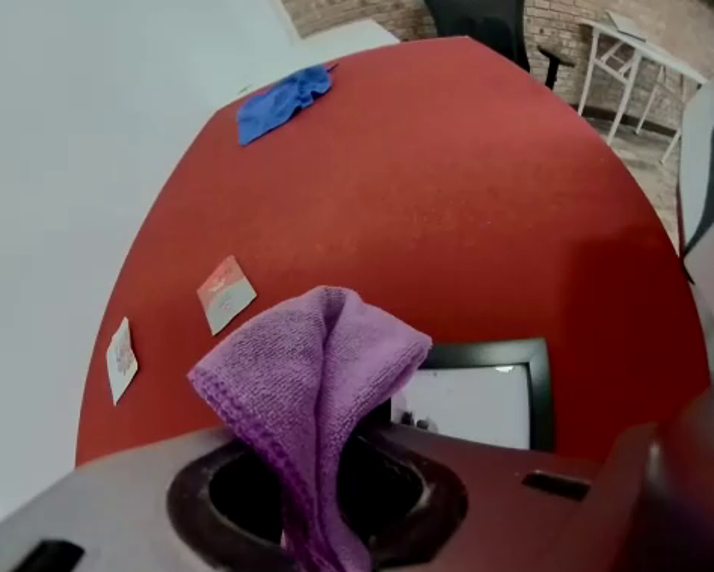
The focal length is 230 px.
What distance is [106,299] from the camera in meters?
0.27

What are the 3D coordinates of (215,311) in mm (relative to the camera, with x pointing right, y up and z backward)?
(-143, -25, -201)

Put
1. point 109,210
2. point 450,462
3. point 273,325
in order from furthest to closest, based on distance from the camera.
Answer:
point 109,210
point 273,325
point 450,462

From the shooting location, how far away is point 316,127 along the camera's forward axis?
1.037 ft

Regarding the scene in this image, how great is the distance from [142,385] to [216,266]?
0.17 meters

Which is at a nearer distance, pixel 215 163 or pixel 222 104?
pixel 215 163

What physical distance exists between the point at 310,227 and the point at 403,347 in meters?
0.16

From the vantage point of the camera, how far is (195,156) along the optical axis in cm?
41.9

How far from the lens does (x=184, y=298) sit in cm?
22.0

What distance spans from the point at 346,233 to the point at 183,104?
0.71 m

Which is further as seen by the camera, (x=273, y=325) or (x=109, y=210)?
(x=109, y=210)

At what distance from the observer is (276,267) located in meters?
0.21

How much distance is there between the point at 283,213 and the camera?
0.786ft

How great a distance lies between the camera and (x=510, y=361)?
0.12 metres

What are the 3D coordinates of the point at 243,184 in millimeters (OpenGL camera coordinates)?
(-159, 151, -292)

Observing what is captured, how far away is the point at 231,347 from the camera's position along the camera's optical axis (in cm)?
7.3

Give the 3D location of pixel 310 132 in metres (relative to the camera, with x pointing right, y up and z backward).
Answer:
(-0.063, 0.240, -0.314)

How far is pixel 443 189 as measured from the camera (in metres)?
0.21

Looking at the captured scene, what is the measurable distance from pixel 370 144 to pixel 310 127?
0.13 meters

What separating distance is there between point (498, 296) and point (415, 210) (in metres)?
0.10

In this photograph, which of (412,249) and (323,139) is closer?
(412,249)

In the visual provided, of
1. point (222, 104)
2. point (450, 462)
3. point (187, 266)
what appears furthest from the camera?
point (222, 104)

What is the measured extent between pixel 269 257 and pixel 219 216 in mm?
134
